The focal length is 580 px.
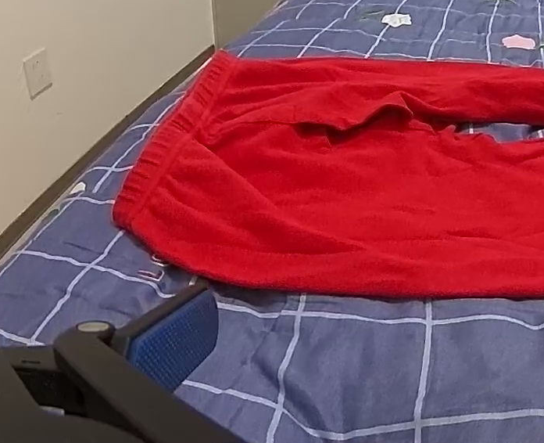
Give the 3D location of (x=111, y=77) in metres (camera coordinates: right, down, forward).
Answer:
(-0.450, -0.372, 1.512)

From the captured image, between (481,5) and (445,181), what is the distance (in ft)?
1.62

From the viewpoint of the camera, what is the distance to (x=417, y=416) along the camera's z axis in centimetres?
22.8

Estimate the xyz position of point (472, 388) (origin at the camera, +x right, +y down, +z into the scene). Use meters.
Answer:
(0.083, 0.074, 0.233)

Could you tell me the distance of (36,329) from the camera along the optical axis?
0.29 metres

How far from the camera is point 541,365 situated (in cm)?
23.9

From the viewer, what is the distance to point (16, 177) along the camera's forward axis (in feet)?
4.04

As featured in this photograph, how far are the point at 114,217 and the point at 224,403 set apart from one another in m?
0.17

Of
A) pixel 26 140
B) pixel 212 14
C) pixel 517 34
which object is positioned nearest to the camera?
pixel 517 34

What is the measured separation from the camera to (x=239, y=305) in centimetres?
31.0

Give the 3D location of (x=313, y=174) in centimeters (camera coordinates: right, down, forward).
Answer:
(2.8, -3.2, 39.1)

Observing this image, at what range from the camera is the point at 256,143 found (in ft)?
1.35

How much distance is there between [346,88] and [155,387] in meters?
0.40

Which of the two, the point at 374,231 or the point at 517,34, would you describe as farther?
the point at 517,34

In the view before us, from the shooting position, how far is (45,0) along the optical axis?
3.956ft

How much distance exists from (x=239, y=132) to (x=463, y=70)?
241mm

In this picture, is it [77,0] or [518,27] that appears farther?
[77,0]

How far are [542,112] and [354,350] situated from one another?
11.20 inches

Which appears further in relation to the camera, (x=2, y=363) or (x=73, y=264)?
(x=73, y=264)

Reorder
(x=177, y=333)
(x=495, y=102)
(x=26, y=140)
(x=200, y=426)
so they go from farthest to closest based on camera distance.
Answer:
1. (x=26, y=140)
2. (x=495, y=102)
3. (x=177, y=333)
4. (x=200, y=426)

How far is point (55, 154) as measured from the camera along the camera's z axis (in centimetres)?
134.9

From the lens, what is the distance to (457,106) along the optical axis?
1.431 ft

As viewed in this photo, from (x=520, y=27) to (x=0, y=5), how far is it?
3.346ft
